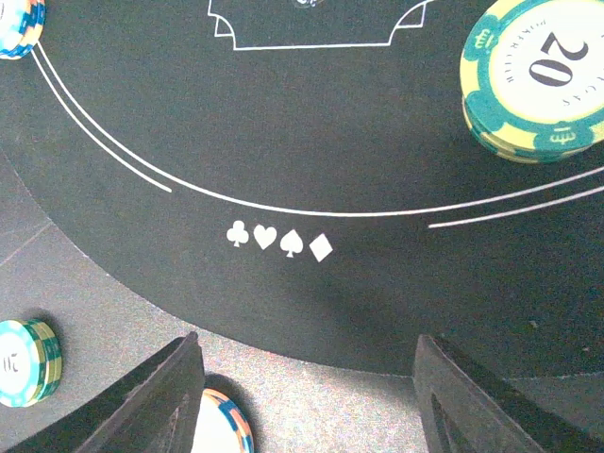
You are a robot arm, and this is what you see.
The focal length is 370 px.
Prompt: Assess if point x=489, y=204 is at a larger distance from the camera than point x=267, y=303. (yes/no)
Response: No.

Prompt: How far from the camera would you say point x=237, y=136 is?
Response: Estimated at 138 mm.

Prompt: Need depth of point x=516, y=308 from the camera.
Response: It's roughly 104 mm from the lens.

